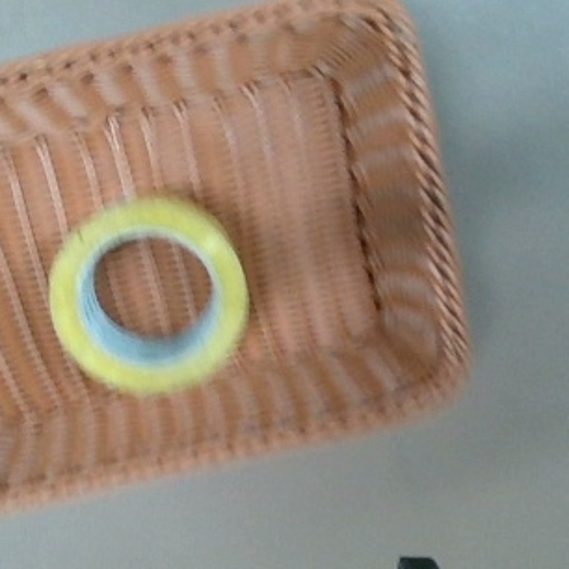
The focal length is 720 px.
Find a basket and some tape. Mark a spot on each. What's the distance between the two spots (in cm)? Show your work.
Basket: pixel (376, 242), depth ~ 44.9 cm
Tape: pixel (73, 311), depth ~ 41.3 cm
Offset across the image ~ 18.6 cm
Depth offset = 44.9 - 41.3 = 3.6 cm
Total distance = sqrt(offset across the image**2 + depth offset**2) = sqrt(18.6**2 + 3.6**2) = 18.9 cm
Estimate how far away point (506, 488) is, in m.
0.514
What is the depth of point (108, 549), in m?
0.514
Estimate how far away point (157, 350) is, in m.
0.443
